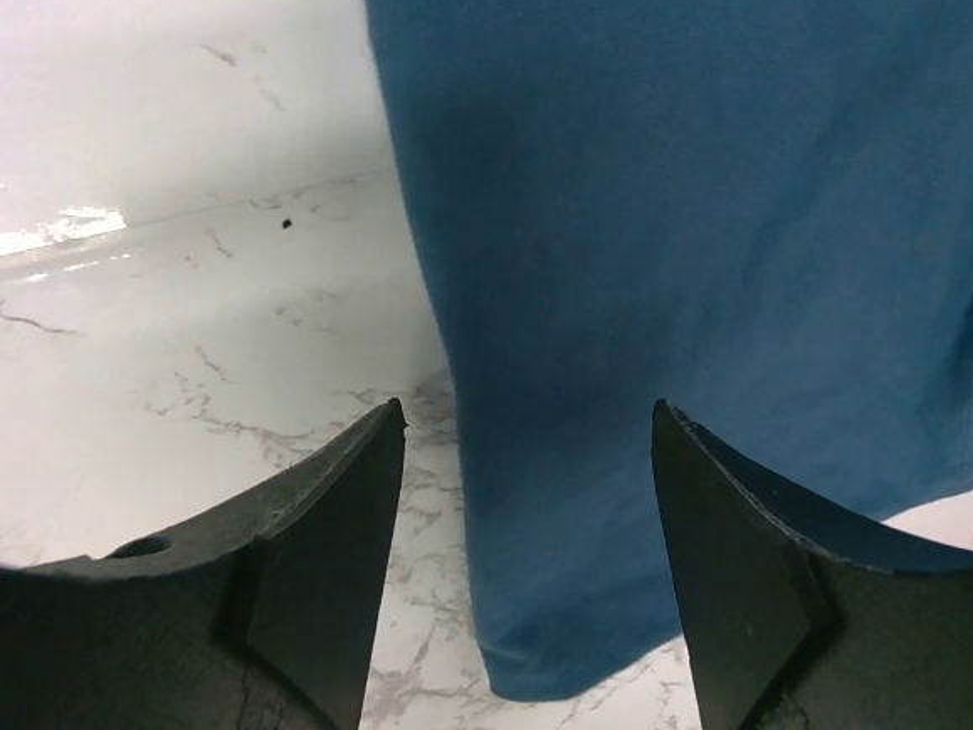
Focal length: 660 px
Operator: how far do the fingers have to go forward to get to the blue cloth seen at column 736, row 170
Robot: 51 mm.
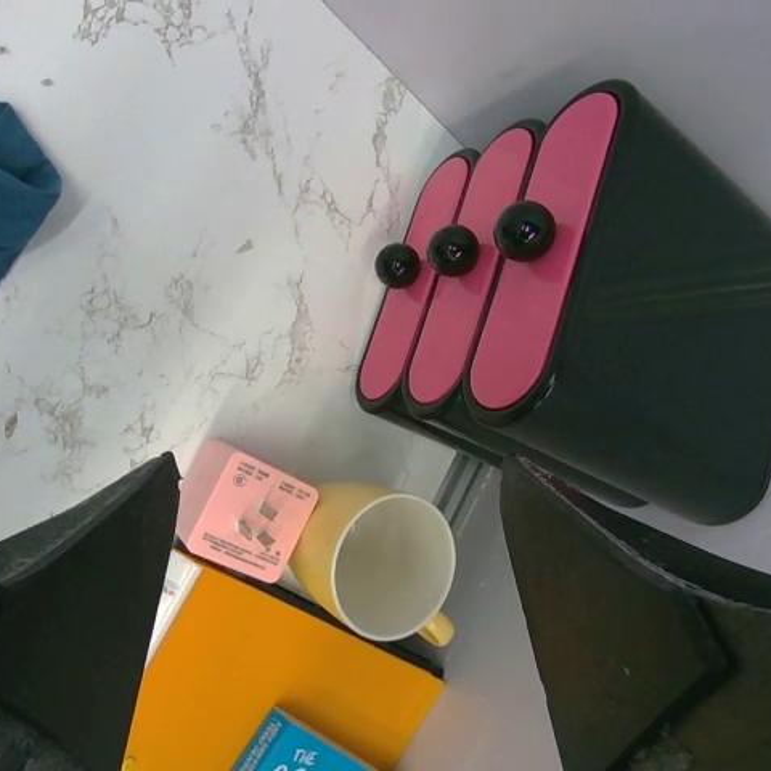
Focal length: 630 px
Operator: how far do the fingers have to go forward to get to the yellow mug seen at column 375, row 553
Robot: 93 mm.
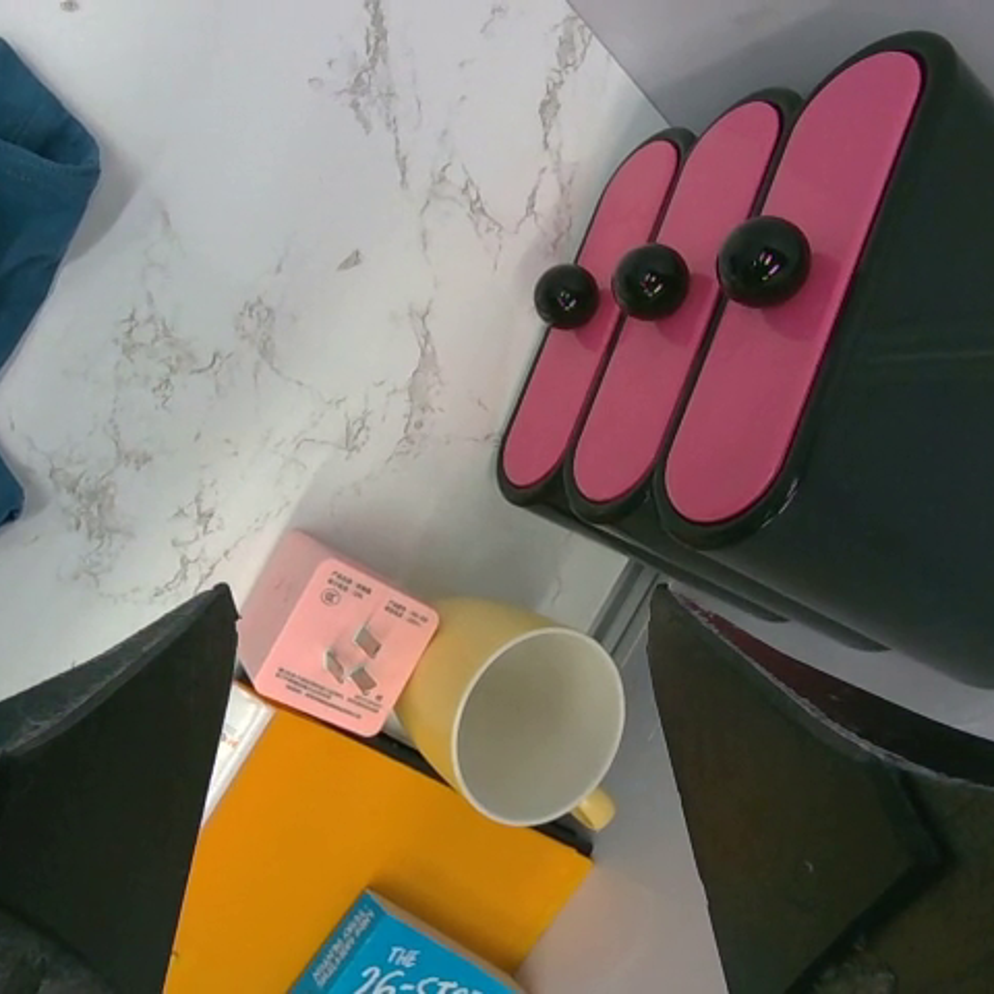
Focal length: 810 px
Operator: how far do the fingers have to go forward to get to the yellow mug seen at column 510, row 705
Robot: 85 mm.
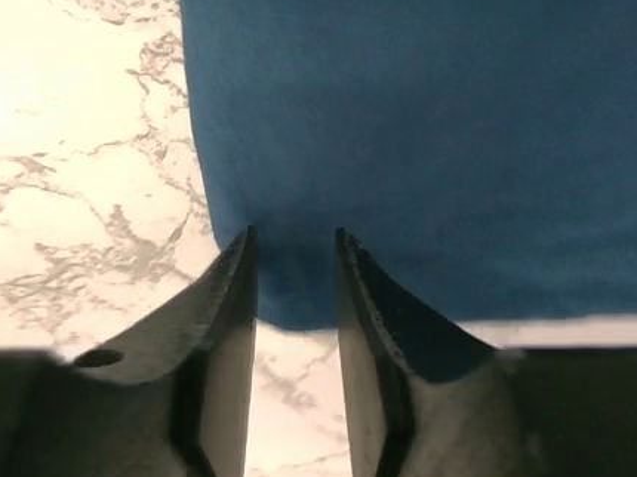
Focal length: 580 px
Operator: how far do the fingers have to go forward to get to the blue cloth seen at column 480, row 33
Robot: 20 mm.
